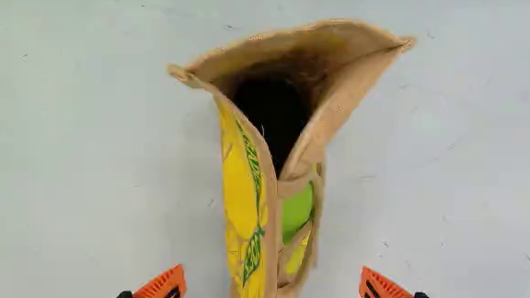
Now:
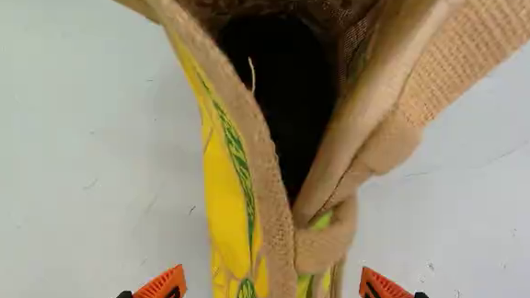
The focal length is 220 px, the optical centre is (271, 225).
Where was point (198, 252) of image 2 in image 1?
[214, 234]
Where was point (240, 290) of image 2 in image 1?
[249, 245]
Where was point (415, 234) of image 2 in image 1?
[371, 219]
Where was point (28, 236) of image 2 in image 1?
[85, 223]
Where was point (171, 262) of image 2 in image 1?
[194, 242]
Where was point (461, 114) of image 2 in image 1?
[394, 135]
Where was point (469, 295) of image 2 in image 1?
[417, 267]
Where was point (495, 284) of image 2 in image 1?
[436, 258]
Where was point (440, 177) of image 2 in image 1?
[384, 177]
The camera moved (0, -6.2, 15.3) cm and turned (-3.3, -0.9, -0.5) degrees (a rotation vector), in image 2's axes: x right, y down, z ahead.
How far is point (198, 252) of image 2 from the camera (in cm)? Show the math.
Same point in image 1: (214, 234)
Lens distortion: small
Corrected for the turn = (214, 234) rotated by (3.3, 0.9, 0.5) degrees = (218, 221)
Disparity in y = 221 − 252 = -31 px
Pixels from centre = 221 − 225 = -4 px
Depth = (focal length × move down − pixels from centre × move ahead) / disparity = (220 × (-6.2) − (-4) × 15.3) / (-31) = (-1364 − (-61.2)) / (-31) = -1302.8 / (-31) = 42.0 cm
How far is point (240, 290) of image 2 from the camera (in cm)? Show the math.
Same point in image 1: (249, 245)
Lens distortion: small
Corrected for the turn = (249, 245) rotated by (3.3, 0.9, 0.5) degrees = (252, 232)
Disparity in y = 232 − 290 = -58 px
Pixels from centre = 232 − 225 = 7 px
Depth = (focal length × move down − pixels from centre × move ahead) / disparity = (220 × (-6.2) − 7 × 15.3) / (-58) = (-1364 − 107.1) / (-58) = -1471.1 / (-58) = 25.4 cm
